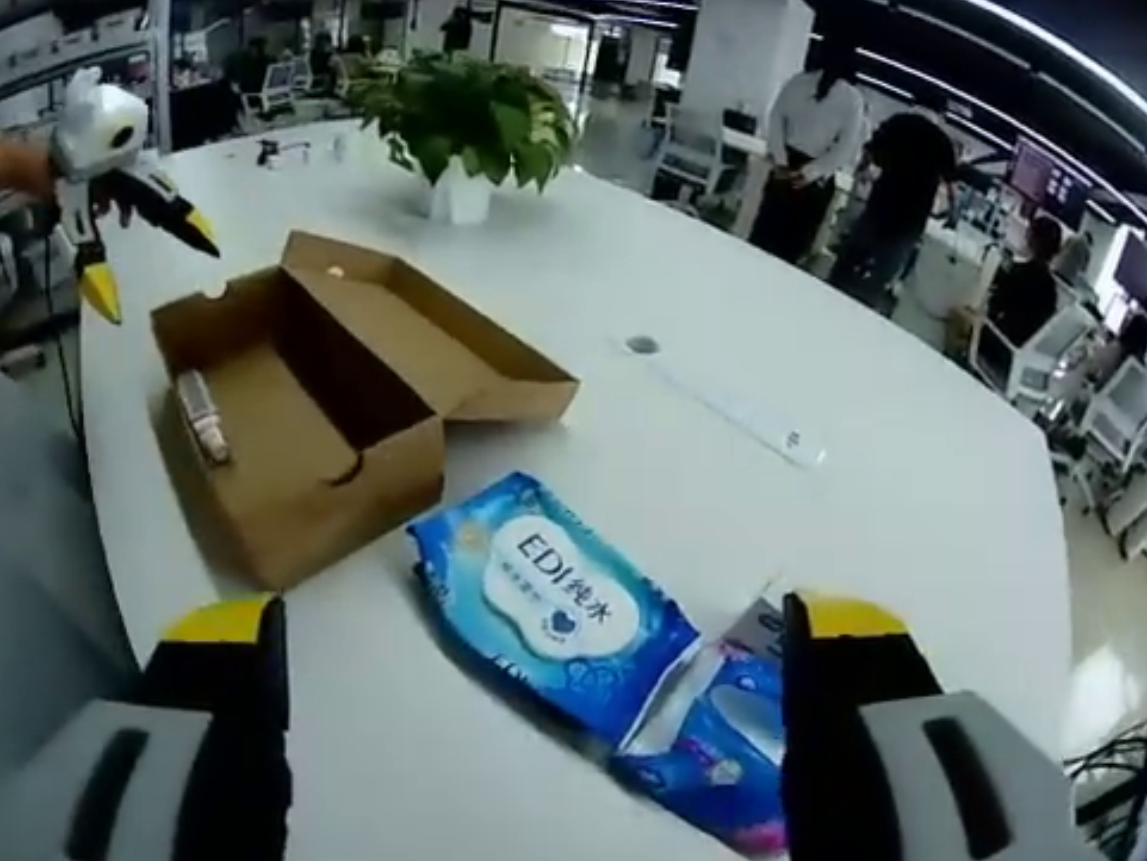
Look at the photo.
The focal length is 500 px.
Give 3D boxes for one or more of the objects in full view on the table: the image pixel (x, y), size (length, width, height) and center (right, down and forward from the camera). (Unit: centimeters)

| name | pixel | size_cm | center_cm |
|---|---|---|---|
| blue wet wipes pack | [509, 568] | [17.6, 10.7, 4.5] | [-1.4, 11.5, 30.7] |

